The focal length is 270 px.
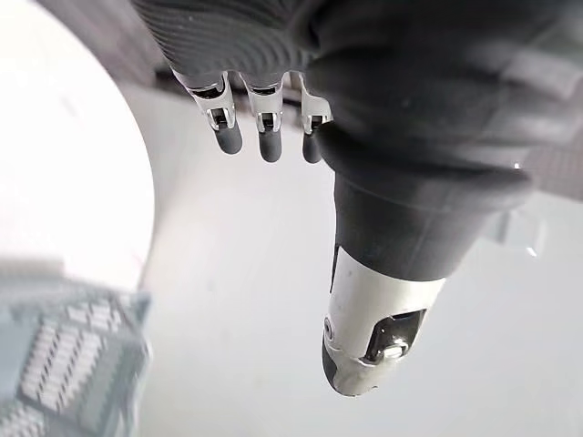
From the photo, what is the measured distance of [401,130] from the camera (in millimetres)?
64

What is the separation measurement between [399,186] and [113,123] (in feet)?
2.03

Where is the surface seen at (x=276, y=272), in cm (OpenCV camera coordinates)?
(-5.7, 11.5, 69.8)

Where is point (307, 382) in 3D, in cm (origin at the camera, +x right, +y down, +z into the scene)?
(2.1, 36.9, 65.2)

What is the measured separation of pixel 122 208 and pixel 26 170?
0.20 meters

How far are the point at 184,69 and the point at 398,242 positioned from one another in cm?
9.2

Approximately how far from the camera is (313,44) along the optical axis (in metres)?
0.07

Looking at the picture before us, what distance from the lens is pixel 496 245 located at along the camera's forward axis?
65.9 centimetres

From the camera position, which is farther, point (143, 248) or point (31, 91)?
point (143, 248)

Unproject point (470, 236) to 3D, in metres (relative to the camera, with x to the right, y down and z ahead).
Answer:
(0.050, 0.002, 0.080)

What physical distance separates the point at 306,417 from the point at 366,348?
2.192 feet

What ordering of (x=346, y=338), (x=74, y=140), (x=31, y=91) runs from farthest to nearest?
(x=74, y=140), (x=31, y=91), (x=346, y=338)

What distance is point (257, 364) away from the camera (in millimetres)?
668

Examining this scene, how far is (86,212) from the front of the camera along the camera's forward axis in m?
0.52

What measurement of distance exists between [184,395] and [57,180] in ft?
1.79

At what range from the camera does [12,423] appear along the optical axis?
430mm

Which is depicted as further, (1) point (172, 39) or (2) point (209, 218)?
(2) point (209, 218)

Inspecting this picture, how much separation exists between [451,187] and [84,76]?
591 millimetres

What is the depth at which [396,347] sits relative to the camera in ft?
0.34

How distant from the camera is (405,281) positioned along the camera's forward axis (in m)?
0.09

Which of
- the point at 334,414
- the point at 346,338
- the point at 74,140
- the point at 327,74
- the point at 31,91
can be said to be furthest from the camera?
the point at 334,414

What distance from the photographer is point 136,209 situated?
2.104 feet
